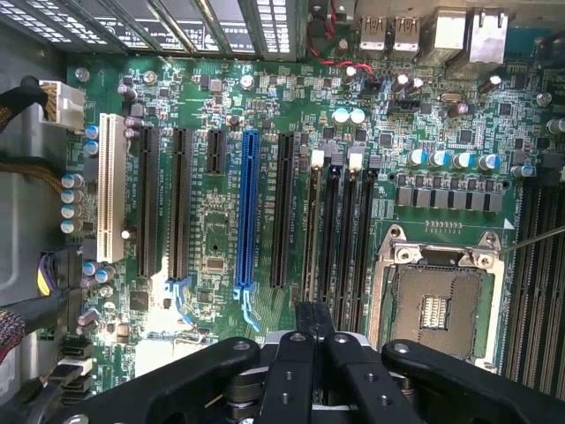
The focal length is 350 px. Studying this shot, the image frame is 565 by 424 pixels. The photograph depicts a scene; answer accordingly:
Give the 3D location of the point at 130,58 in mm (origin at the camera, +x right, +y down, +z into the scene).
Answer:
(-90, -93, 205)

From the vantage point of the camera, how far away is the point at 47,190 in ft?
0.675

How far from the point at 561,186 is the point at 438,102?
8.5 centimetres

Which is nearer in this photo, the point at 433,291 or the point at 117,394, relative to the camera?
the point at 117,394

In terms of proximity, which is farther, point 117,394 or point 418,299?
point 418,299

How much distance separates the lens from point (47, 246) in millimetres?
208

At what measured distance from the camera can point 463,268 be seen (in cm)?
20.4

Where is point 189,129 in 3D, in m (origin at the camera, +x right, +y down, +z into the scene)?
(-0.053, -0.050, 0.201)

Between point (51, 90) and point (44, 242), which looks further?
point (44, 242)

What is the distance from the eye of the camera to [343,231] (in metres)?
0.205

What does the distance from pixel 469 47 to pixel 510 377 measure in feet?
0.631

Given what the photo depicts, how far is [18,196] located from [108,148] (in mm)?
54

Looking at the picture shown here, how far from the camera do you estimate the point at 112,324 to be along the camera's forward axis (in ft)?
0.715

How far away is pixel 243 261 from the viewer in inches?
8.10

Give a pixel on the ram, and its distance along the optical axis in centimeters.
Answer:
(312, 238), 20.6 centimeters

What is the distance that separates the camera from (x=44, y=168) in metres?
0.199

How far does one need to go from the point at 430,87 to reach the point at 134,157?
17.9 cm

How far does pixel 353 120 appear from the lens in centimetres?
19.6
